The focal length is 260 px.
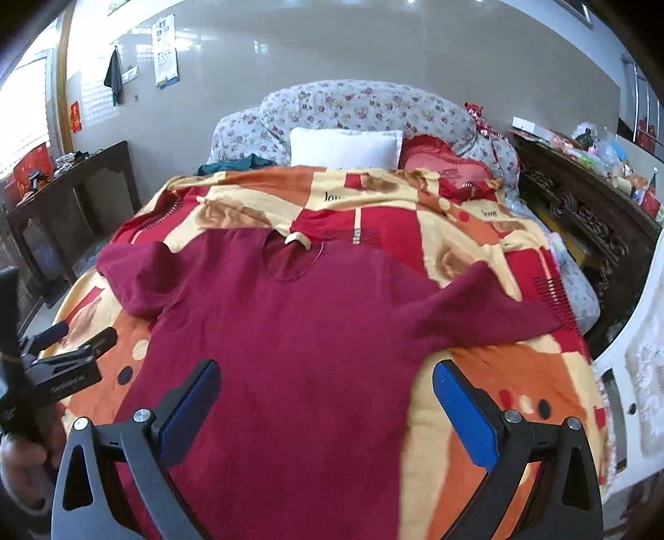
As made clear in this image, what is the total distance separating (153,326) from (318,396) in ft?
0.915

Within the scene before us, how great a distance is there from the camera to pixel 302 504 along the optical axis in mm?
174

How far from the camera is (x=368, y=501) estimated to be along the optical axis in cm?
17.4

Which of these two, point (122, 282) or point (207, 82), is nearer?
point (122, 282)

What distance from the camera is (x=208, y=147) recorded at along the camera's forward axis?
1208 mm

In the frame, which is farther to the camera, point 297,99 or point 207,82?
point 207,82

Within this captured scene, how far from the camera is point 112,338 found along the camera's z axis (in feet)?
0.575

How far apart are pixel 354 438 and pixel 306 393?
2.84 inches

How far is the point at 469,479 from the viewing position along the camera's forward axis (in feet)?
0.598

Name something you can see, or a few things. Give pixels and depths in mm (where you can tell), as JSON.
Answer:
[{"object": "dark red short-sleeved T-shirt", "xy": [299, 332], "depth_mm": 306}, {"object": "white pillow", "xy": [344, 148], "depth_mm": 771}, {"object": "carved dark cabinet", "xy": [581, 199]}, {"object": "white chair", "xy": [635, 366]}]

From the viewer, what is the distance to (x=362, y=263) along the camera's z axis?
1.196 feet

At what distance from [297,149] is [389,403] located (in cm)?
86.6

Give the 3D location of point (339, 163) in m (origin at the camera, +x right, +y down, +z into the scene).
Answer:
(0.041, -0.406, 0.777)

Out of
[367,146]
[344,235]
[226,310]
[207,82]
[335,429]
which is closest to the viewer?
[335,429]

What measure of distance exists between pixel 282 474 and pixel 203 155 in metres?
1.578

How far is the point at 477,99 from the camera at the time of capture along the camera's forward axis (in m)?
0.840

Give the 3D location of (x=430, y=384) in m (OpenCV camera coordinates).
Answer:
(0.121, 0.115, 0.267)

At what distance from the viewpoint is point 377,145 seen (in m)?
0.764
